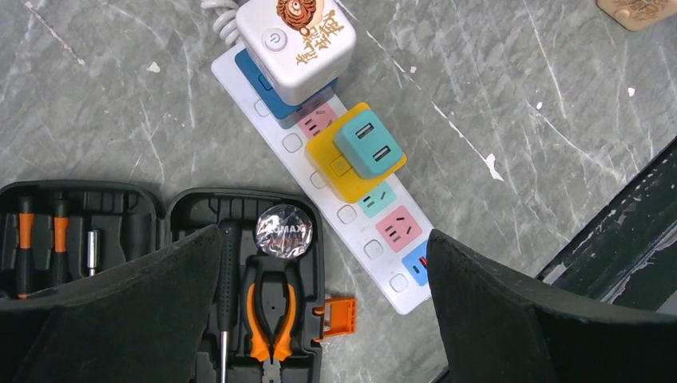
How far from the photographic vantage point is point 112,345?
76 millimetres

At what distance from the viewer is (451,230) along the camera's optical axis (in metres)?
0.366

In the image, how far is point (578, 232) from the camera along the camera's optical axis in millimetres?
376

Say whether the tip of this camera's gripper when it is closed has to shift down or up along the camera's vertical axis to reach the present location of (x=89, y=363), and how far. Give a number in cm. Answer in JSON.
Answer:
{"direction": "down", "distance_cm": 1.7}

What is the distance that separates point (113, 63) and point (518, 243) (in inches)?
17.91

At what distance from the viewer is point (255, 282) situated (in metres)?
0.330

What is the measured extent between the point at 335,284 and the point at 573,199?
0.903ft

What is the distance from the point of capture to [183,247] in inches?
4.43

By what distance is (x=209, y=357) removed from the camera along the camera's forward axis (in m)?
0.327

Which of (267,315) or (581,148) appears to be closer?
(267,315)

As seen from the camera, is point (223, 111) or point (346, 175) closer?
point (346, 175)

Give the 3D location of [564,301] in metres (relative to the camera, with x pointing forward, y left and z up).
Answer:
(0.075, -0.050, -0.024)

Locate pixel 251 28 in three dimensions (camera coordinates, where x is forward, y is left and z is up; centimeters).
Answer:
(19.8, 5.0, 9.6)

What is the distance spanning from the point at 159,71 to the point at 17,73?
0.131 metres

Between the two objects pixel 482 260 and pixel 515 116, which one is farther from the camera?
pixel 515 116

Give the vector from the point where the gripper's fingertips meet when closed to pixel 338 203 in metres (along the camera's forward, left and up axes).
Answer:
(0.180, -0.007, 0.008)

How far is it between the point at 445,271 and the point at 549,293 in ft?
0.143

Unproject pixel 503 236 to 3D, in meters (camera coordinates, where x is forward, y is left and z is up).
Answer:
(0.370, -0.179, -0.046)

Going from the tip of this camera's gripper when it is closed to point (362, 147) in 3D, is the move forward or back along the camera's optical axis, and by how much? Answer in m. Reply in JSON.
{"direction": "forward", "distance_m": 0.073}

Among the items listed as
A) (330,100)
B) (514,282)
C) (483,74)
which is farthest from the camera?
(483,74)

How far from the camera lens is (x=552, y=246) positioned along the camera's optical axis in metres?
0.375

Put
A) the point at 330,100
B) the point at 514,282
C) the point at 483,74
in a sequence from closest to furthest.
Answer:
the point at 514,282
the point at 330,100
the point at 483,74

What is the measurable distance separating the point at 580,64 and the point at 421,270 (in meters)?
0.283

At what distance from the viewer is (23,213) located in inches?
12.06

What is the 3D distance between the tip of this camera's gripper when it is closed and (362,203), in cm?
18.0

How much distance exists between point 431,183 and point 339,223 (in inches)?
4.32

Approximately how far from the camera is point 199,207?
1.099 feet
